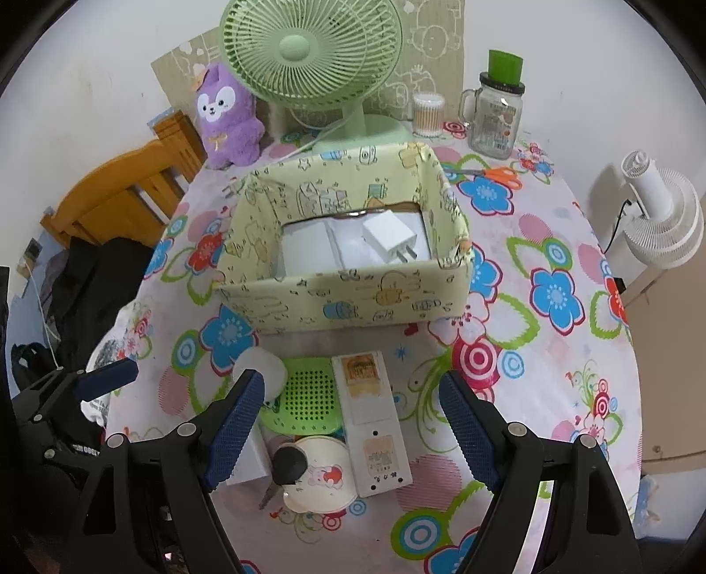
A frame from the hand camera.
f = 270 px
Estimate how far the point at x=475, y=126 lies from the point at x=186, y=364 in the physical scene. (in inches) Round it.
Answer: Around 21 inches.
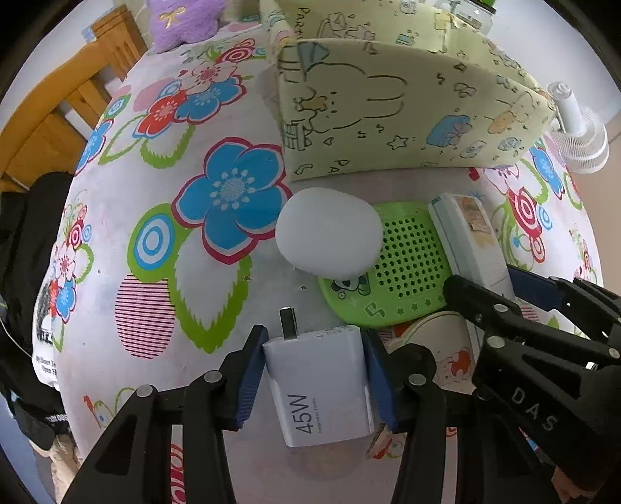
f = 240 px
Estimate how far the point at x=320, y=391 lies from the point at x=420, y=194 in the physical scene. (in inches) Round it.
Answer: Around 6 inches.
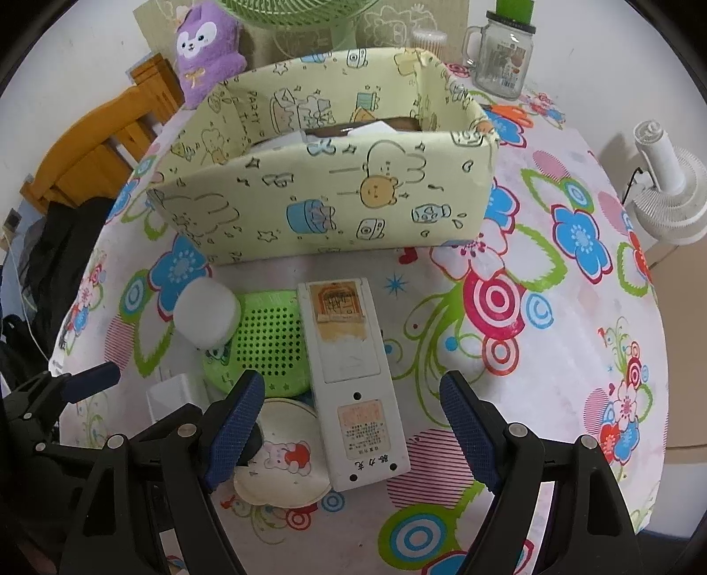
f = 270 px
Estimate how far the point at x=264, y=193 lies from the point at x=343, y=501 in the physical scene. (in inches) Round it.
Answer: Around 7 inches.
